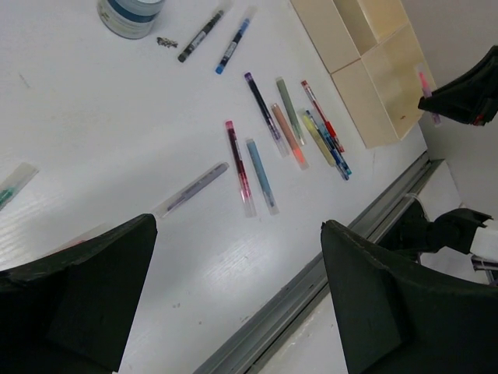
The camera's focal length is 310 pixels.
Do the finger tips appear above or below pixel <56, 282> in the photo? Above
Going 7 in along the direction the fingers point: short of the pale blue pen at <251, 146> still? Yes
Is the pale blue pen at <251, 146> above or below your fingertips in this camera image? Above
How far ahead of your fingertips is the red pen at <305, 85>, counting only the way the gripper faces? Roughly 15.7 in
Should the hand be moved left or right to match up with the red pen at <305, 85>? Right
